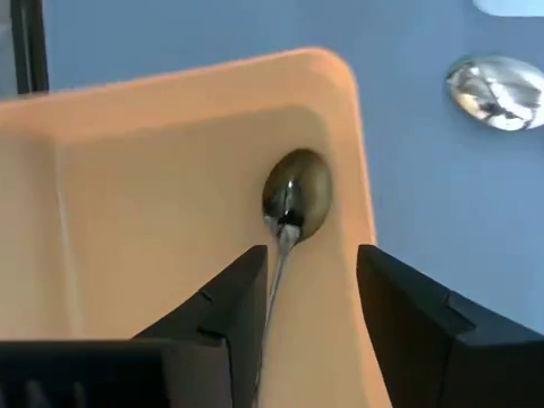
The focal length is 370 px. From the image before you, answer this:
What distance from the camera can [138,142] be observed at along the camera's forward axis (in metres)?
0.22

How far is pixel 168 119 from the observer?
21.7cm

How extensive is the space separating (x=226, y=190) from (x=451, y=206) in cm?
13.1

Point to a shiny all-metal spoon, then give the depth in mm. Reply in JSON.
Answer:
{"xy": [295, 202], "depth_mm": 199}

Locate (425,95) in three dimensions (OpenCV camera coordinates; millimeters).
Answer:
(88, -62, 208)

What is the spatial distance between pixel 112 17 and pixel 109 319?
181 mm

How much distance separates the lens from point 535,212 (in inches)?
8.10

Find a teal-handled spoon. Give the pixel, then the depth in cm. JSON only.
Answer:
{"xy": [536, 108], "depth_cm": 19.8}

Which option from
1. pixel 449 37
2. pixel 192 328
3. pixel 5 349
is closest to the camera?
pixel 5 349

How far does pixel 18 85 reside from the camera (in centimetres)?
22.9

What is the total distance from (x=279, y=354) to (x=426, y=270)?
0.326 ft

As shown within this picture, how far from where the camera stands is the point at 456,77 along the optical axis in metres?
0.21

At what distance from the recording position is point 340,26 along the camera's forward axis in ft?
0.69

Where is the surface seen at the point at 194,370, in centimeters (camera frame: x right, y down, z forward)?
(-0.9, 1.9, 4.2)

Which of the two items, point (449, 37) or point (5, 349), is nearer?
point (5, 349)

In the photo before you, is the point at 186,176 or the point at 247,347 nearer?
the point at 247,347

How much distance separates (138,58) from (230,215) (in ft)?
0.36

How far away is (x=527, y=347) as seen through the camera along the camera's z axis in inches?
1.74

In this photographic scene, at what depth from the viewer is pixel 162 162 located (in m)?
0.22
